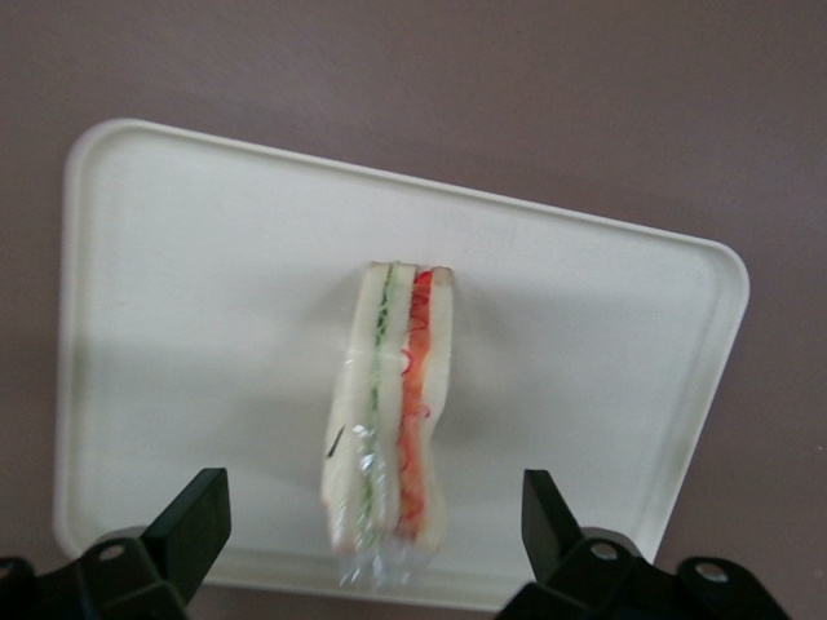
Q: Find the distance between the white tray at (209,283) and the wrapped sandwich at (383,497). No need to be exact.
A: 6 in
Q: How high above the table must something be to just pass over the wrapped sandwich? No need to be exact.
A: 4 in
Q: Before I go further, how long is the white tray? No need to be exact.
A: 15 in
